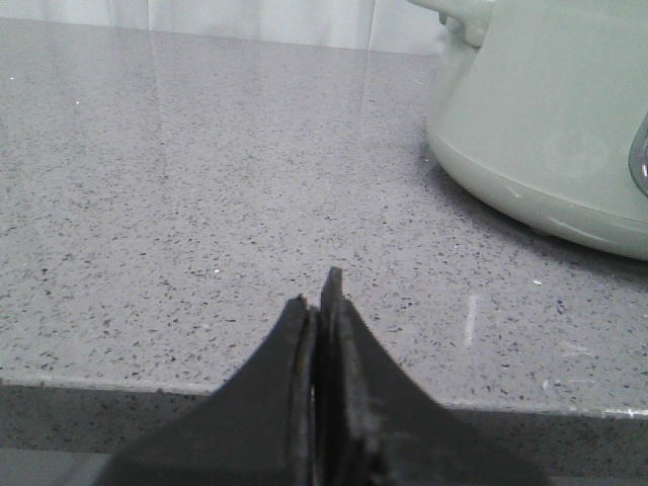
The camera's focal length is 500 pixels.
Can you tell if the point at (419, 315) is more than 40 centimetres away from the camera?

no

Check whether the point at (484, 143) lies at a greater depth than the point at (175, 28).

no

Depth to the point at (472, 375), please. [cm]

19 centimetres

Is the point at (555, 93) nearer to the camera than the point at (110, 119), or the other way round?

the point at (555, 93)

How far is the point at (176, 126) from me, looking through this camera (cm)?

40 centimetres

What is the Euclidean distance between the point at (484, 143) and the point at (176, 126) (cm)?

25 centimetres

